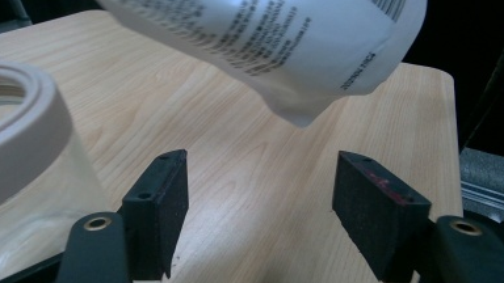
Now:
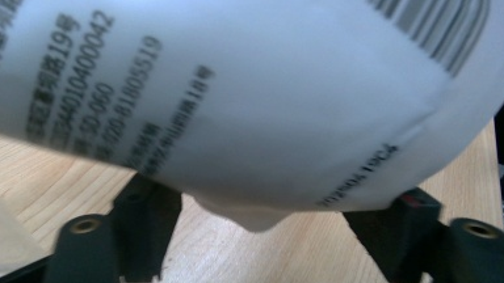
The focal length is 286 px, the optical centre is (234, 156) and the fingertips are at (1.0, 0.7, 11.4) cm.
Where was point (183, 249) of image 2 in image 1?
[204, 202]
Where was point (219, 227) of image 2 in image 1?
[238, 177]
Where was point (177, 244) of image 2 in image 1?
[199, 198]
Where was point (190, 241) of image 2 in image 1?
[212, 192]
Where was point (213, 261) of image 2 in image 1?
[226, 214]
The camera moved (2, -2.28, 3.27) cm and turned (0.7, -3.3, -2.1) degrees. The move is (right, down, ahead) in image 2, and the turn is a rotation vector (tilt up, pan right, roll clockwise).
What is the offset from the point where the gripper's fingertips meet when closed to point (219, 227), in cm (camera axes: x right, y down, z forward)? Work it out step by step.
In image 1: (238, 177)
Lens distortion: small
Without the rotation = (238, 177) rotated by (-0.7, 3.3, 2.1) degrees = (254, 181)
Disparity in y = 181 − 227 = -46 px
Pixels from centre = 181 − 156 = 25 px
Depth = (focal length × move down − pixels from centre × move ahead) / disparity = (286 × (-2.28) − 25 × 3.27) / (-46) = (-652.08 − 81.75) / (-46) = -733.83 / (-46) = 16.0 cm
Right of the camera = (x − centre x) × depth / focal length = (219 − 234) × 16.0 / 286 = -0.8 cm
Down from the camera = (y − centre y) × depth / focal length = (227 − 156) × 16.0 / 286 = 4.0 cm
From the fingertips = (right, down, depth) − fingertips = (-0.8, 4.0, 16.0) − (1.0, 0.7, 11.4) = (-1.8, 3.3, 4.6) cm
Between the fingers? no
